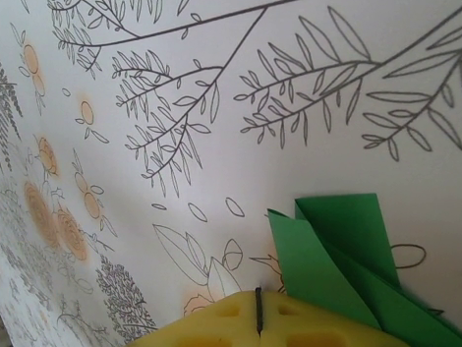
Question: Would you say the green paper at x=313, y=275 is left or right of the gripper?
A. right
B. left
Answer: A. right

